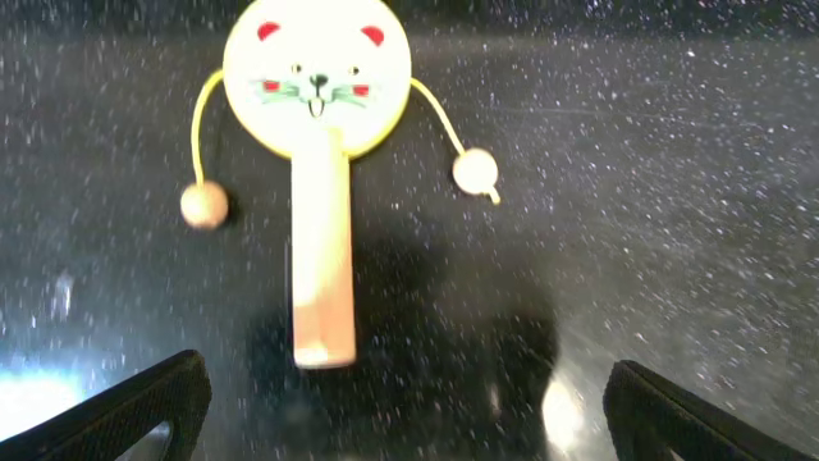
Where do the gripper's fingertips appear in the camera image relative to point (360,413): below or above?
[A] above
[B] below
A
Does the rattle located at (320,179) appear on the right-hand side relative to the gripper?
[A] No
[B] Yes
A
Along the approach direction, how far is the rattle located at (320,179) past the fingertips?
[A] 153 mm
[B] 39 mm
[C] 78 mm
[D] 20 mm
D
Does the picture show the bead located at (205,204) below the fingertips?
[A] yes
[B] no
B
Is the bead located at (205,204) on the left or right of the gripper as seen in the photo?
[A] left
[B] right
A
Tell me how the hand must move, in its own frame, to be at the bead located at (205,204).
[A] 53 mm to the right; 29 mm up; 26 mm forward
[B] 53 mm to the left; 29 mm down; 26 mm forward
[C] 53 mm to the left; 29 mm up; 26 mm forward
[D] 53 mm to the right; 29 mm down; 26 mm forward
C
